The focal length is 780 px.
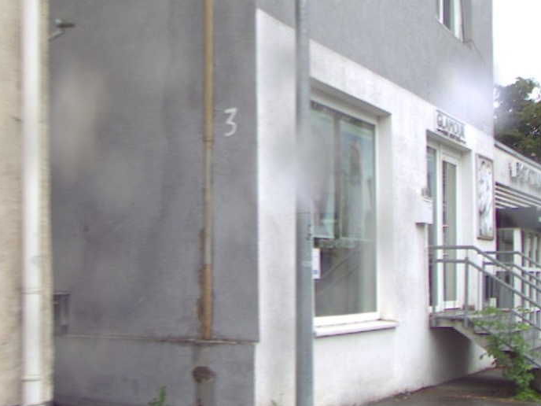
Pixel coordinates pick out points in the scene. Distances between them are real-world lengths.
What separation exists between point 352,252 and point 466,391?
243cm

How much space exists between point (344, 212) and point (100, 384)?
3.32 meters

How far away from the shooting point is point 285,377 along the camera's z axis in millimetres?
6994

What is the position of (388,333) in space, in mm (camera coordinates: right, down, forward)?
(1315, 1441, 9130)

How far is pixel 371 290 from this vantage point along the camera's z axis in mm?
9614

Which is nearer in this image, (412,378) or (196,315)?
(196,315)

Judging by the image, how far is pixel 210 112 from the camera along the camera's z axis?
23.1ft

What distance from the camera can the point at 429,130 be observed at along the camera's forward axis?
1118cm

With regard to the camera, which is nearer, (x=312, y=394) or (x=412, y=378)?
(x=312, y=394)

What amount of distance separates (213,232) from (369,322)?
286 cm

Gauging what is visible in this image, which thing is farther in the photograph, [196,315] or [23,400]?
[23,400]

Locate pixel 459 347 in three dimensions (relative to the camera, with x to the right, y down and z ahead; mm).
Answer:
(2647, 1995, 11490)

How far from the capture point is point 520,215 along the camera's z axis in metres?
13.6

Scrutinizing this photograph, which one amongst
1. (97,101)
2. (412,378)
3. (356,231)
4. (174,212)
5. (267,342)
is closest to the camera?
(267,342)

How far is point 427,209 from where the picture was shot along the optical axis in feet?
33.5

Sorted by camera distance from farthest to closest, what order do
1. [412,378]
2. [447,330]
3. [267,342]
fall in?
[447,330] → [412,378] → [267,342]

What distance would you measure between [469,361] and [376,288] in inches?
118

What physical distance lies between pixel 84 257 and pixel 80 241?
167mm

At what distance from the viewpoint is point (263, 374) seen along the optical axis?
666 centimetres

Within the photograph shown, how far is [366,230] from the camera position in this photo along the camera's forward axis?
969 centimetres

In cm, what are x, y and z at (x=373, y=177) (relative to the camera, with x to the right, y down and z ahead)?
(120, -27, 973)

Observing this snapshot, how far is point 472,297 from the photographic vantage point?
1239 cm

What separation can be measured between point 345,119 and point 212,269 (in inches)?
112
